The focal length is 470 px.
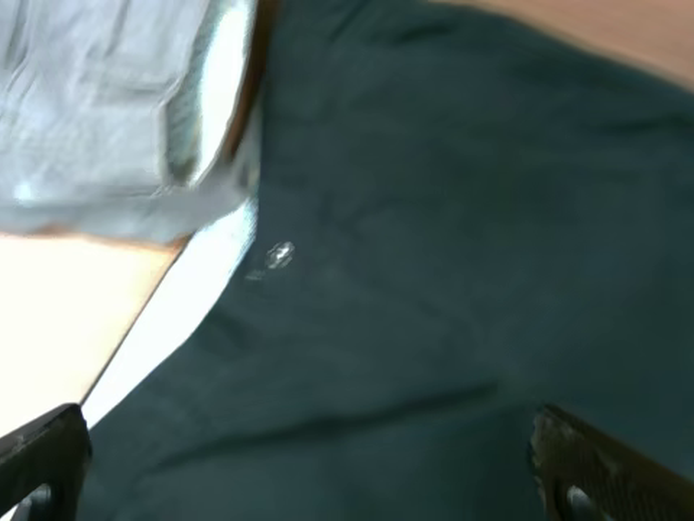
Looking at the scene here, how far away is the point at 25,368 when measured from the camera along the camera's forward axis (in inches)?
11.15

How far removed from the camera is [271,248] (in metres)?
0.329

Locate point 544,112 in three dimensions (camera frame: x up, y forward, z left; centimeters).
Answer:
(12.2, 39.5, -16.1)

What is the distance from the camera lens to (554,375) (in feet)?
1.218

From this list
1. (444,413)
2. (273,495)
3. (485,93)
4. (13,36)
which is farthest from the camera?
(485,93)

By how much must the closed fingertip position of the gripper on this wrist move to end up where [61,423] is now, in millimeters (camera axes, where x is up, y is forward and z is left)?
(4, -13, 44)

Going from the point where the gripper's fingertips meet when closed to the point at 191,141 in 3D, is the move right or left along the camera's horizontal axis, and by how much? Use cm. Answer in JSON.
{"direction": "left", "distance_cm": 7.9}

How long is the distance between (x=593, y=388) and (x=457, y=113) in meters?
0.240

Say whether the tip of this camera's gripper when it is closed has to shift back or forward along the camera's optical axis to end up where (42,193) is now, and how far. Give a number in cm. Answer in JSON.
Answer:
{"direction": "forward", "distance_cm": 15.1}

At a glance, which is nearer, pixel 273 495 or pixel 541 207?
pixel 273 495

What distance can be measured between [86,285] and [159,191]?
4.25 inches

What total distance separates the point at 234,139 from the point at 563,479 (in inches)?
11.65

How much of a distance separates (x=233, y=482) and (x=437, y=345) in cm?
17.1

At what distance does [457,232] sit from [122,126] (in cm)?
24.4

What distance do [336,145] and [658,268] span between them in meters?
0.287

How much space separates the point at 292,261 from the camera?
1.090 feet

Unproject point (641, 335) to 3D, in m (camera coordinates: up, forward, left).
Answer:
(-0.060, 0.394, -0.237)

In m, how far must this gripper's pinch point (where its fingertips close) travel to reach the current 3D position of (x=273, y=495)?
0.250

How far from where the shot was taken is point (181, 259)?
0.314 metres

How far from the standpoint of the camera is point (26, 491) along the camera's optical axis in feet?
0.236

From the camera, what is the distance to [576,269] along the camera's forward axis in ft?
1.268

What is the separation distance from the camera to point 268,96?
1.120 feet

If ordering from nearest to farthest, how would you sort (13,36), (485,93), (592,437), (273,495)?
(592,437) < (13,36) < (273,495) < (485,93)

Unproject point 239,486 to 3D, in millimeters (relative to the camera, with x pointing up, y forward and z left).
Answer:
(-150, 304, 71)

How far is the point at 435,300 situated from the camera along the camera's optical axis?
1.165 feet

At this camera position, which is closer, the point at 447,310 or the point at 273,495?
the point at 273,495
